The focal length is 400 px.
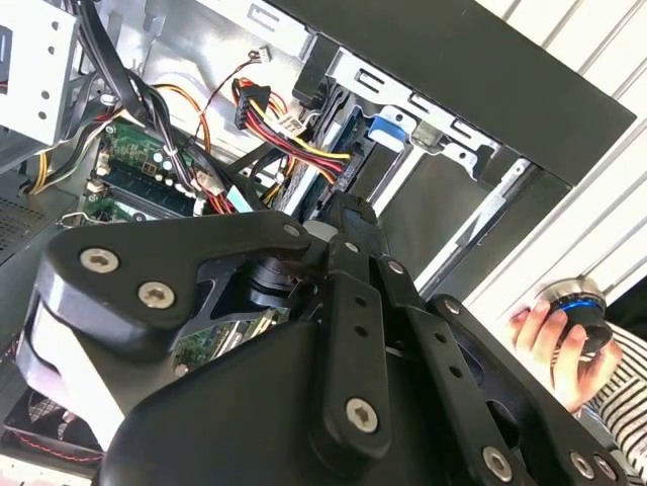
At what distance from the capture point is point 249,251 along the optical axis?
9.7cm

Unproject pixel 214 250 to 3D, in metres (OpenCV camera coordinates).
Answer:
(-0.024, 0.002, 0.090)

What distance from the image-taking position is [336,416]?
60 mm

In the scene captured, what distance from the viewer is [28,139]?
0.227 metres

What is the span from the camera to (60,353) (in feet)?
0.222

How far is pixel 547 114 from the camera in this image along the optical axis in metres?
0.162

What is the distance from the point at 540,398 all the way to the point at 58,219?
38.2 centimetres

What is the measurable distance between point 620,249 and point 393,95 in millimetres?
371

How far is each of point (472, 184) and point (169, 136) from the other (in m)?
0.199

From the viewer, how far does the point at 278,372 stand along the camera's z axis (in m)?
0.072

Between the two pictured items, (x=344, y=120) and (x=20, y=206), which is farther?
(x=20, y=206)

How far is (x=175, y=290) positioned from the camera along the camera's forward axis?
0.244 ft

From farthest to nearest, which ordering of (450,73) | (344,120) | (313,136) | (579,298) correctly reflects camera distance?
(579,298) > (313,136) > (344,120) > (450,73)

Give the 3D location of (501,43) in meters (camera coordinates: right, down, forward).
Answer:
(0.067, -0.074, 0.148)

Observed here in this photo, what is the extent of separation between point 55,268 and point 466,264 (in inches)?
7.10

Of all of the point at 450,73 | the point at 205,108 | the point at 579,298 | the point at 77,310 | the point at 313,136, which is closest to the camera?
the point at 77,310

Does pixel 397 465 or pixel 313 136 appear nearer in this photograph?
pixel 397 465

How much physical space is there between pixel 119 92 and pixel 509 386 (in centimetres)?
22.4

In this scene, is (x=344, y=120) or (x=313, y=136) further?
(x=313, y=136)

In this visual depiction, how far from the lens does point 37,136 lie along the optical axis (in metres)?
0.184

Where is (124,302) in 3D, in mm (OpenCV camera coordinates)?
(-33, 10, 66)

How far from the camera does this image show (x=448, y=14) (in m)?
0.144
